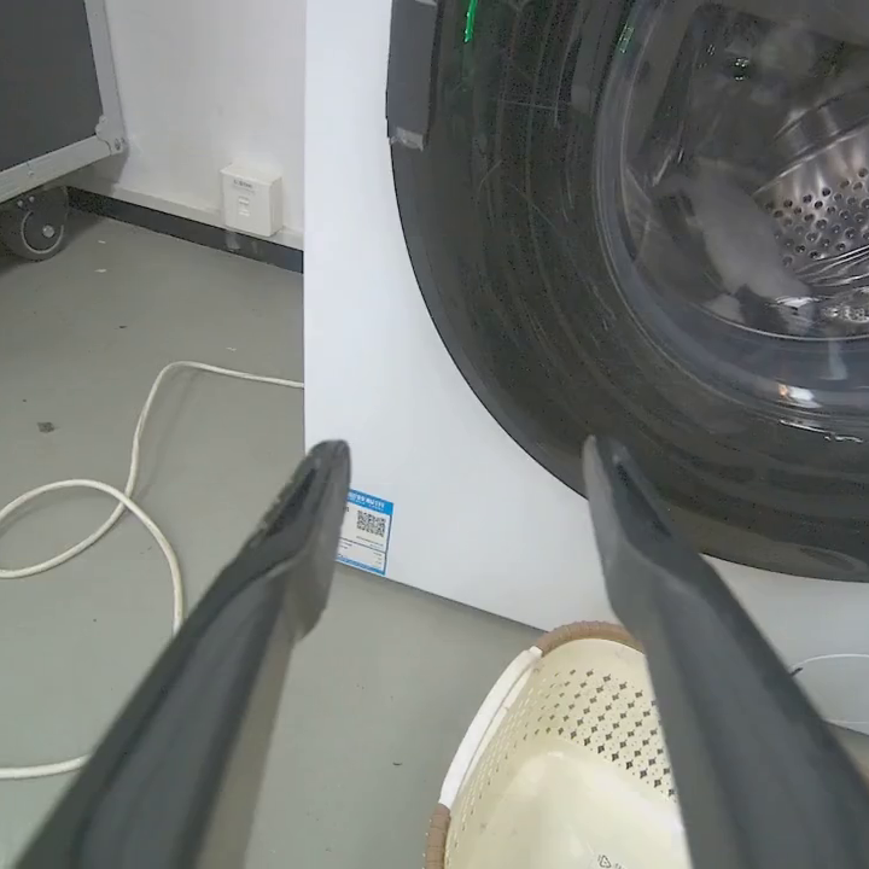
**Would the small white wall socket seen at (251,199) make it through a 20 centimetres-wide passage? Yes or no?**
Yes.

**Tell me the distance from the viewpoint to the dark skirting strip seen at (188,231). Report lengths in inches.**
Roughly 42.6 inches from the viewpoint.

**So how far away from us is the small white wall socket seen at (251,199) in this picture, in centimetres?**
Looks like 97.5 centimetres.

